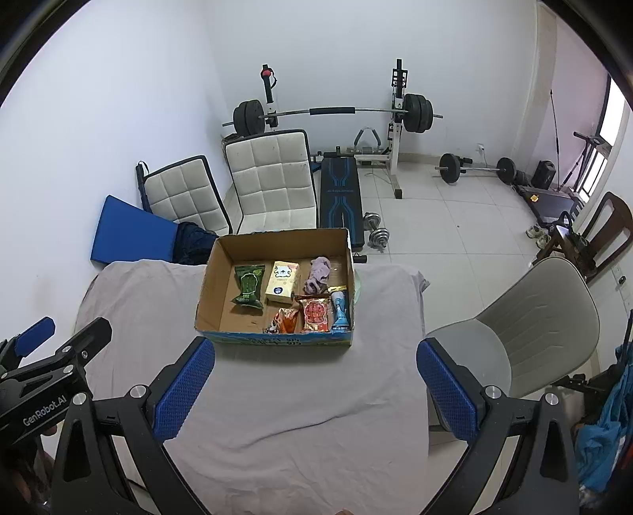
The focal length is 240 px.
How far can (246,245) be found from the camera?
23.72 inches

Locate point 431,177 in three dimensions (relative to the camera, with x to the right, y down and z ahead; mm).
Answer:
(1025, -804, 1931)

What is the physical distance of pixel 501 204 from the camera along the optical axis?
1693 mm

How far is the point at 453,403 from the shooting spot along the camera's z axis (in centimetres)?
7.4

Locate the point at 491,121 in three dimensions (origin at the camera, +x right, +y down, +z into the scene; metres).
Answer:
(1.588, -1.329, 1.500)

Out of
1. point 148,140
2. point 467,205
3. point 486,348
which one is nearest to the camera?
point 486,348

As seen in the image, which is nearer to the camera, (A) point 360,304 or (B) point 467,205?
(A) point 360,304

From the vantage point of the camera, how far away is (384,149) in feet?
6.317

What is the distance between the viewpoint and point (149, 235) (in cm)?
92.6

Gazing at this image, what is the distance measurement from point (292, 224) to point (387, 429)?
37.97 inches

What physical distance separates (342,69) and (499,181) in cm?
185.4

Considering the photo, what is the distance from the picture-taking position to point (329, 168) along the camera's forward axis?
1.773 metres

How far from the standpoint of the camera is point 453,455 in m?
0.740

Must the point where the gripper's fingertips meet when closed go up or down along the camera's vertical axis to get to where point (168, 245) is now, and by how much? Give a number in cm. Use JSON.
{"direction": "up", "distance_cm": 14.1}

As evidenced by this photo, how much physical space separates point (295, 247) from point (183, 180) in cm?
77.7

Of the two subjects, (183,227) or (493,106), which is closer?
(183,227)

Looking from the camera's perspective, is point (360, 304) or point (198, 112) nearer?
point (360, 304)

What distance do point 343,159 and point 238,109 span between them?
2.982 feet

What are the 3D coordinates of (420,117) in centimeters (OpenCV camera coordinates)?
(70.0, -101.7, 133.3)

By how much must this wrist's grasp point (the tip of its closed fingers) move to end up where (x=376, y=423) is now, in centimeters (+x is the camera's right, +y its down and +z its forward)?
(11.6, 27.4, 27.8)

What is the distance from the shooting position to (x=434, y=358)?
0.311 ft

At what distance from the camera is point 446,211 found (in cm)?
167.3

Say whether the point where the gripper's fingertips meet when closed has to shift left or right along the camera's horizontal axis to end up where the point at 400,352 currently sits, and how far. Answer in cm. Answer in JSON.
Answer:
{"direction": "right", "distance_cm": 18.2}

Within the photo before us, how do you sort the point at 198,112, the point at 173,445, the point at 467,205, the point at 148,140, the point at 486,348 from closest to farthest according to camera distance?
the point at 173,445
the point at 486,348
the point at 148,140
the point at 198,112
the point at 467,205

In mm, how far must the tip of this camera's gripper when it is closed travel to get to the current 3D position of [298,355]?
411

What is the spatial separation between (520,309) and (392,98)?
1.610 metres

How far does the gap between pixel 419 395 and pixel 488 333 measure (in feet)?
1.732
